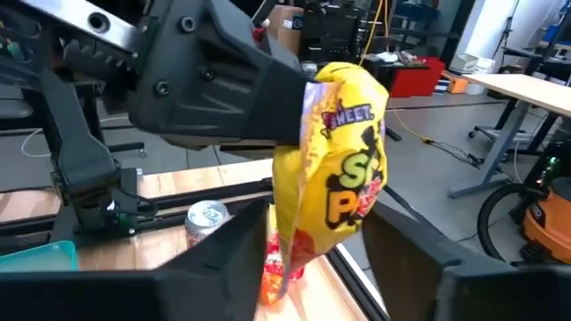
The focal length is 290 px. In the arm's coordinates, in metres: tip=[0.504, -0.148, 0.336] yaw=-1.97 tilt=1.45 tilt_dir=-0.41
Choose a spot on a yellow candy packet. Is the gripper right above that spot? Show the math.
Yellow candy packet: pixel (343, 152)
Going straight down, the gripper lands at: (318, 209)
Offset right in the image ≈ 0.001 m
Offset up in the image ≈ -0.014 m, after correcting for the viewing angle (in raw pixels, the point is above the landing spot)
Image right, in the arm's axes = (cos(yaw), sin(yaw)) = (cos(-1.97), sin(-1.97)) = (-0.389, -0.921)
Image up, in the arm's axes = (-sin(yaw), cos(yaw)) = (0.921, -0.389)
Move = offset right × image right + offset up × image up = 0.001 × (-0.389, -0.921) + (-0.014) × (0.921, -0.389) = (-0.013, 0.005) m
Target = tip + move = (0.504, -0.148) + (-0.013, 0.005) = (0.491, -0.143) m
Distance to move = √((-0.013)² + 0.005²) = 0.014 m
Lined up (within 0.02 m)? 0.014 < 0.02, so yes
